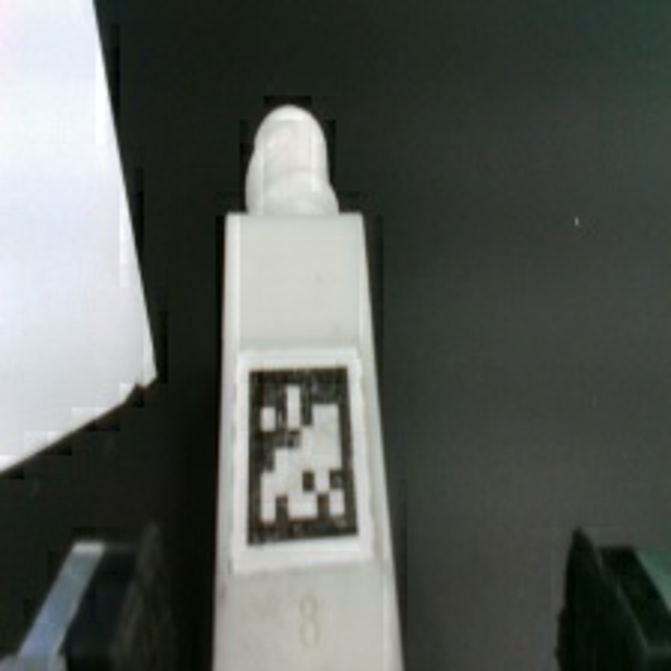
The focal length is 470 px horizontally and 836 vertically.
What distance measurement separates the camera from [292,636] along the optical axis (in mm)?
77

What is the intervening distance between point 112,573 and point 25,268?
0.080 meters

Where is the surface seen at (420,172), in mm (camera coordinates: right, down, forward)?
(26, -29, 155)

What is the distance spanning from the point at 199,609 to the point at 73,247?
0.228 ft

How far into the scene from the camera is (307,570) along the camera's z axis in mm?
81

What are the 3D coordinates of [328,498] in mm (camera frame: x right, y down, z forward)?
(-2, 17, 85)

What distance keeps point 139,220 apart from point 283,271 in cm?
6.0

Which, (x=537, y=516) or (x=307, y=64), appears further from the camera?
(x=307, y=64)

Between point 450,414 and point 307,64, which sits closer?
point 450,414

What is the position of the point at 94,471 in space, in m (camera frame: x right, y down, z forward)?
(-0.059, 0.019, 0.113)

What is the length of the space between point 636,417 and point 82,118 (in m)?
0.172

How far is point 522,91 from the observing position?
0.173 metres

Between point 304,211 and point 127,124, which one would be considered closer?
point 304,211

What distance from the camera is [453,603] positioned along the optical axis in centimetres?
11.2

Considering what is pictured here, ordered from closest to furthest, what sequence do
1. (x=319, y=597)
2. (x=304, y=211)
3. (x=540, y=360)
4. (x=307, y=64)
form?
(x=319, y=597) < (x=304, y=211) < (x=540, y=360) < (x=307, y=64)

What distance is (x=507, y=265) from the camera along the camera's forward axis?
14.7 cm

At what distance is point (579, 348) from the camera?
0.457 ft

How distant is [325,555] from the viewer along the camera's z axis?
8.2 centimetres

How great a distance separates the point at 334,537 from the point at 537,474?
0.067 m

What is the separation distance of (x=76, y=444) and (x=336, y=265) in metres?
0.068

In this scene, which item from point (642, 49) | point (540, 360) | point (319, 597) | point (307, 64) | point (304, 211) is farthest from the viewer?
point (642, 49)

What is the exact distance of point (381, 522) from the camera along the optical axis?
8.5cm

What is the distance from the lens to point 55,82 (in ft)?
0.496
